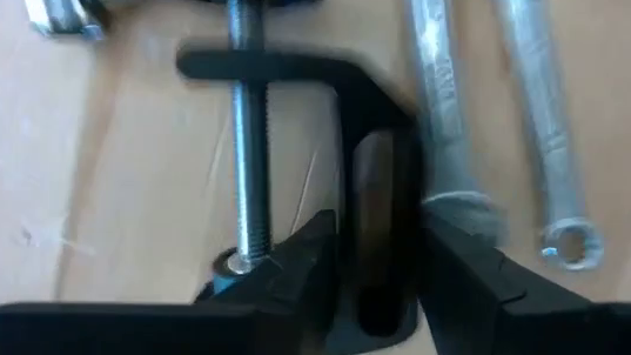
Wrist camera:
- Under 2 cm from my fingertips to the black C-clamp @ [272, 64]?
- Nope
